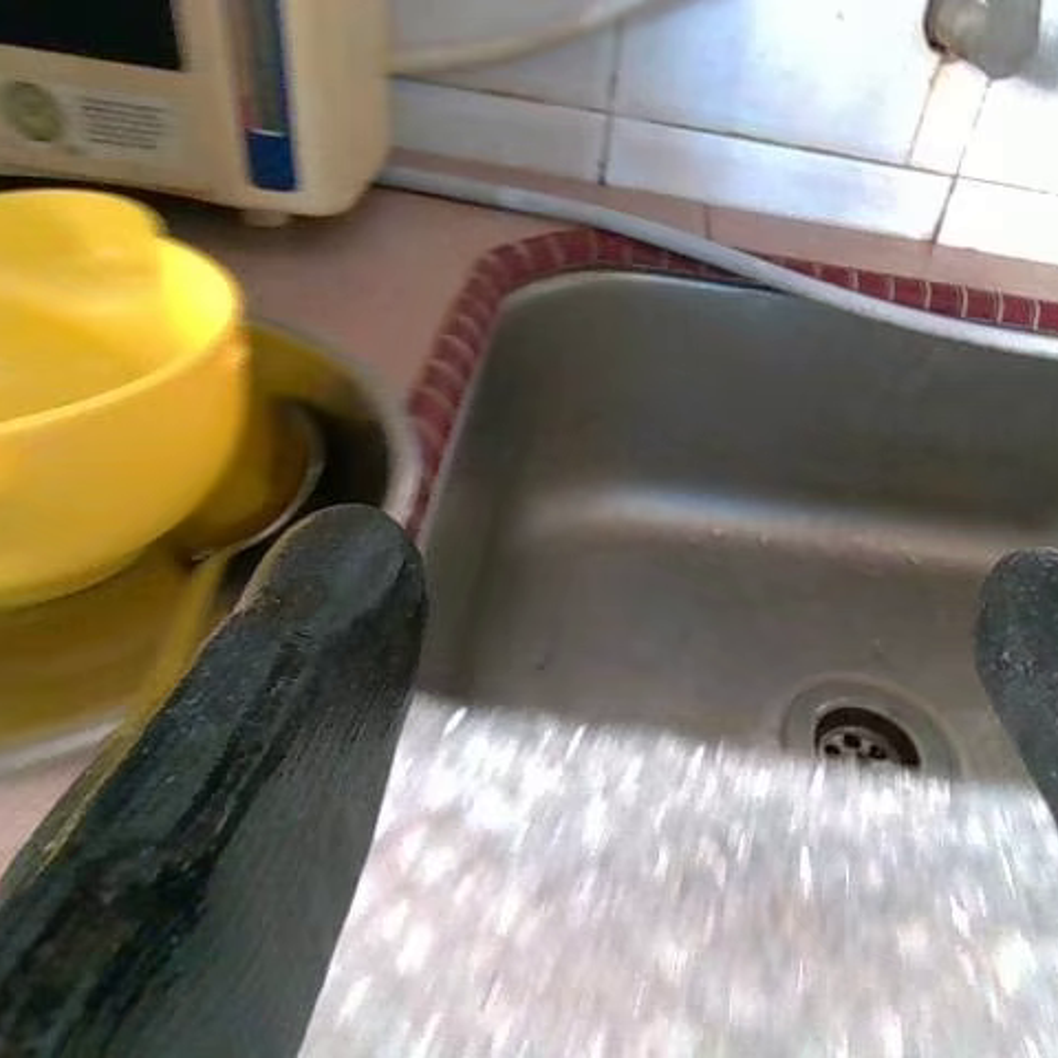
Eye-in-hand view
Operator: If you kept only the pixel columns with index below width / 2, would the drain seen at column 862, row 737 still be visible?
Robot: No.
Operator: If you cut the photo in half but wanted to keep the drain seen at column 862, row 737, which half would you keep, right or left?
Robot: Right.
